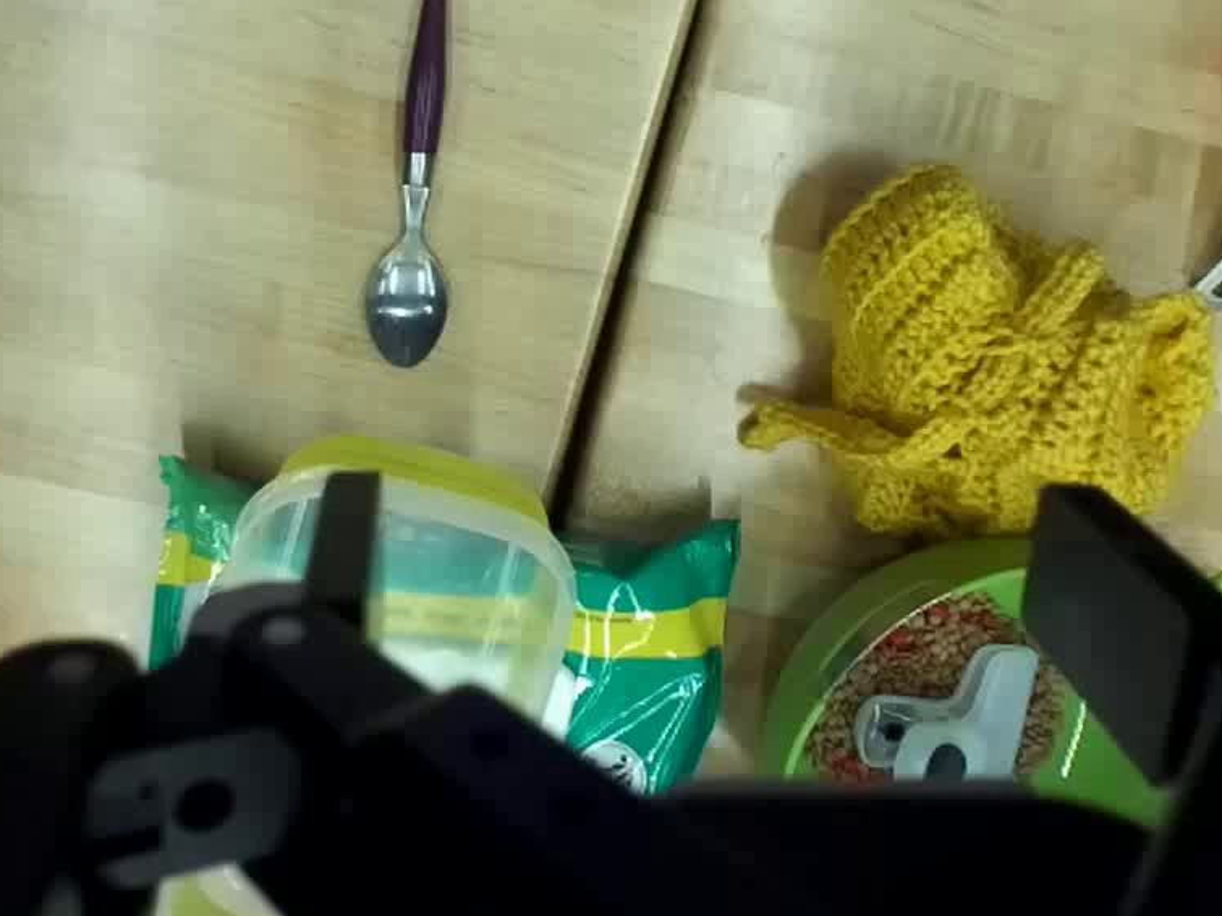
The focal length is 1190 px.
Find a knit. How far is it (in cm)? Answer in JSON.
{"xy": [1023, 379], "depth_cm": 42.2}
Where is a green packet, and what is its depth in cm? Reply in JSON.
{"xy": [649, 589], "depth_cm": 46.7}
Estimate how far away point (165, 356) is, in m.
0.476
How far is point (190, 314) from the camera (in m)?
0.472
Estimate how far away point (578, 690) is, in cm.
48.1
